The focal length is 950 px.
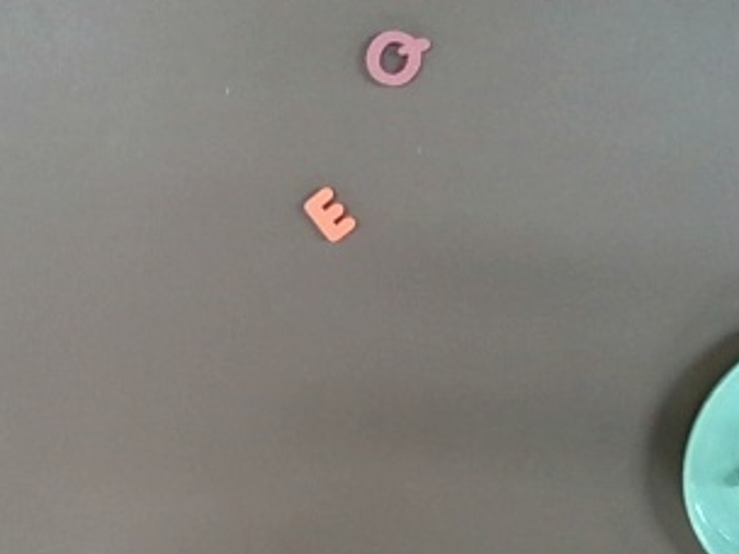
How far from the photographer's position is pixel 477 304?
0.638 meters

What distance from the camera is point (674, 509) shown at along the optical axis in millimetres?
680

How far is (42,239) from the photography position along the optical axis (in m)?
0.595

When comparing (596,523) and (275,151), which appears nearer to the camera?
(275,151)

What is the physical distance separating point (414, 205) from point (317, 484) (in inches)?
7.88

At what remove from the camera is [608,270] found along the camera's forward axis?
2.115ft

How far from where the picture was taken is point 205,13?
1.920 feet

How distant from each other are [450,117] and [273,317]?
16.8 centimetres

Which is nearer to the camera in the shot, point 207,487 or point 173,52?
point 173,52

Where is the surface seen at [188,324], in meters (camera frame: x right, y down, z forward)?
(-0.120, 0.031, 0.616)

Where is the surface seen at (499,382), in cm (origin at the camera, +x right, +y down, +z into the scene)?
(8.5, 7.2, 64.9)

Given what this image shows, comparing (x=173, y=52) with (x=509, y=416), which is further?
(x=509, y=416)

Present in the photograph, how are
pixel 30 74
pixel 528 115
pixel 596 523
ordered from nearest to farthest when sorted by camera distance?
pixel 30 74
pixel 528 115
pixel 596 523

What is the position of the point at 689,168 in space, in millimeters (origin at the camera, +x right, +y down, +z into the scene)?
(197, -66, 639)

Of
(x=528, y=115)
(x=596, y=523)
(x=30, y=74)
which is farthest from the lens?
(x=596, y=523)

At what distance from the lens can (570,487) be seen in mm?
668

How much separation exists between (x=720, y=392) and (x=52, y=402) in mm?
438

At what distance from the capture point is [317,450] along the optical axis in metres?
0.642

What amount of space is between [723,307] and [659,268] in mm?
51

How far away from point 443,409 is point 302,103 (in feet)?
0.731

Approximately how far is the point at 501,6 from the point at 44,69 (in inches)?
11.15

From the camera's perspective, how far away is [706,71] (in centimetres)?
63.0

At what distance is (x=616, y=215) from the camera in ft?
2.096
